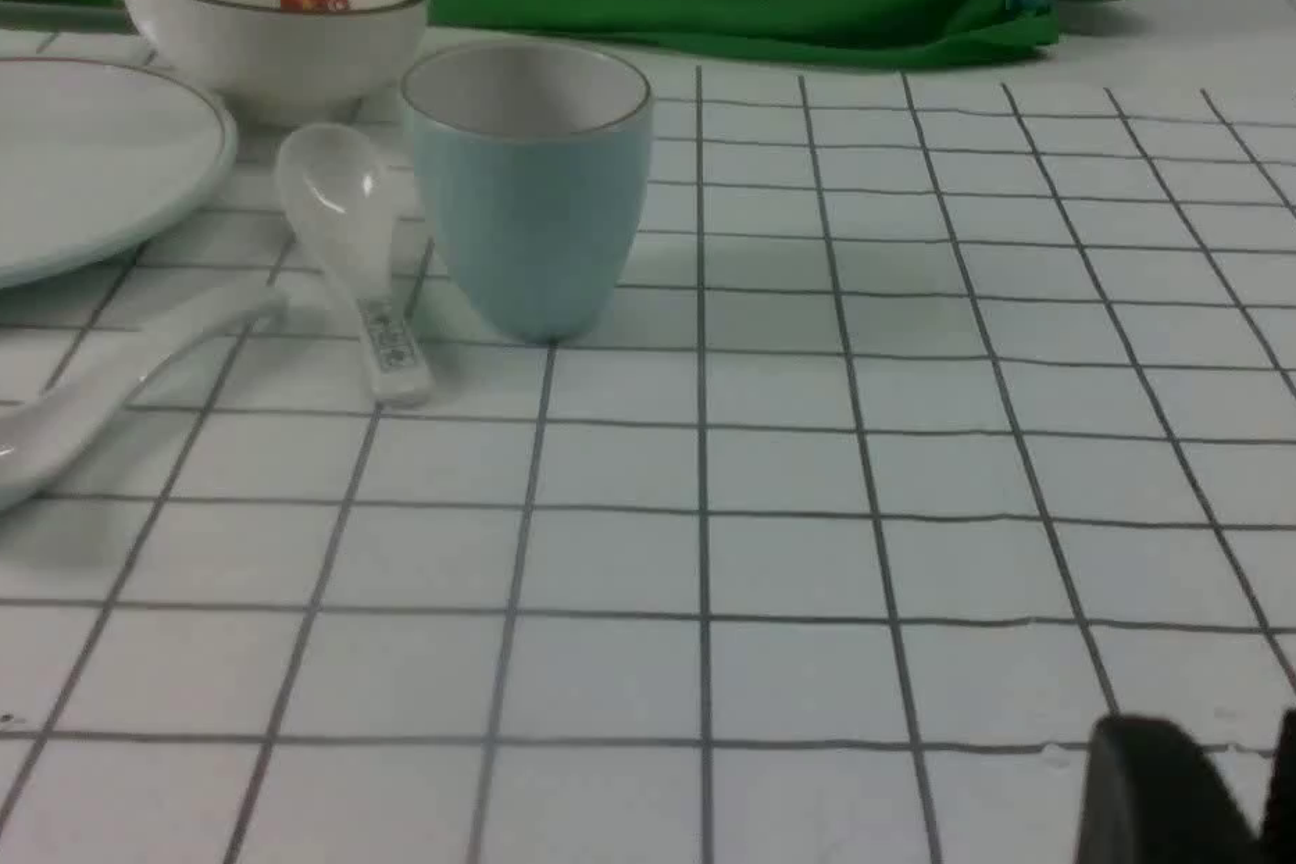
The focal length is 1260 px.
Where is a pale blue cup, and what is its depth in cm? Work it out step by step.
Location: (532, 190)
Opposite edges: (526, 40), (526, 341)
Apparent size = 341 - 40 = 301 px
Actual size ~ 9.6 cm
Depth = focal length * actual size / apparent size = 1260 * 9.6 / 301 = 40.2 cm
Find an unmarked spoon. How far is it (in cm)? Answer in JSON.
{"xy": [27, 418], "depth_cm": 36.2}
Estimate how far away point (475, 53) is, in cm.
40.1
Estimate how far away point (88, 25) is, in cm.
58.3
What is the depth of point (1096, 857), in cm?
9.6
